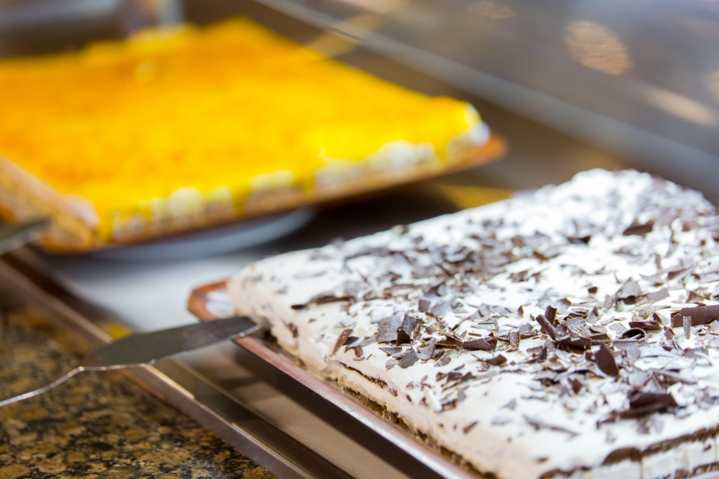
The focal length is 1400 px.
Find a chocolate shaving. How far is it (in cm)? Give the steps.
Pixel: (647, 404)
Edges: (619, 412), (673, 398)
Apparent size = √((673 - 619)² + (412 - 398)²) = 56 px
Physical size ≈ 2.3 cm
Distance from the camera = focal length · physical size / apparent size = 1400 · 2.3 / 56 = 57.5 cm
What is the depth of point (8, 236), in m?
0.80
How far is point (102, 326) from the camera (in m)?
0.76
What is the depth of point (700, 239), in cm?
71.7
